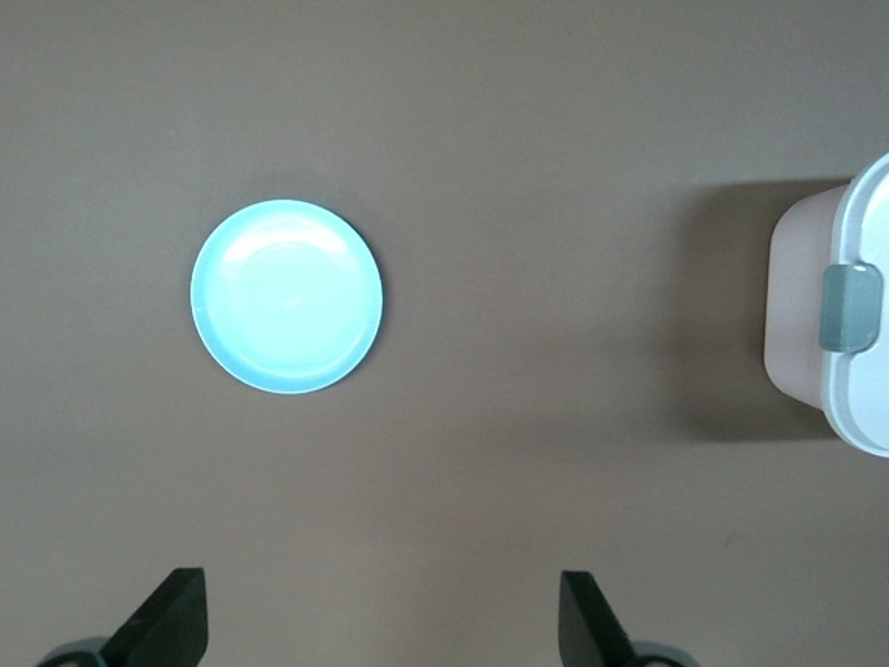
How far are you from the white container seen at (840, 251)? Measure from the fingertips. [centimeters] 44.9 cm
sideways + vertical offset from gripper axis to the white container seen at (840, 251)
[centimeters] right: 32.0 cm / up: 13.1 cm
